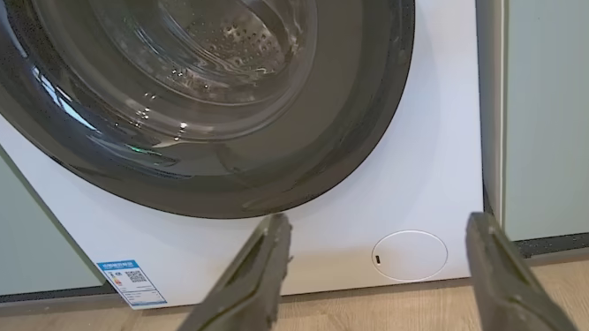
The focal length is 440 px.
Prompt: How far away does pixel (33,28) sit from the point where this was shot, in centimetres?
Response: 51.1

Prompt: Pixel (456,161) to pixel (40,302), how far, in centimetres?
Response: 86.9

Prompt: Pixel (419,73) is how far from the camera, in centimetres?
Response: 45.5

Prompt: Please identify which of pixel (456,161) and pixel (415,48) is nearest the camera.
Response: pixel (415,48)

